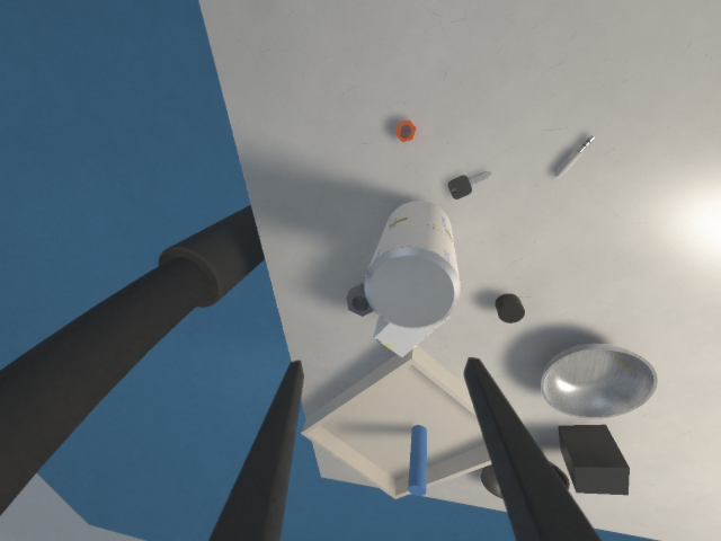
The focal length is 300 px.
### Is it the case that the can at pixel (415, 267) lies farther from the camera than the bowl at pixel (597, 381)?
no

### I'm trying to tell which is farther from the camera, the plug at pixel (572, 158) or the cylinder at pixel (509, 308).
The cylinder, it's more distant.

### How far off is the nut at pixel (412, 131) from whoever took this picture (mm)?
It's roughly 260 mm from the lens.

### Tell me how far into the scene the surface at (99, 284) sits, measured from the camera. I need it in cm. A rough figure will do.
The surface at (99, 284) sits about 174 cm away.

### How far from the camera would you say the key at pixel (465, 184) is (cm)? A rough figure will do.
Looks like 28 cm.

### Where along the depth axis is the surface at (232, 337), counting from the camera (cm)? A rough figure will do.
About 171 cm.

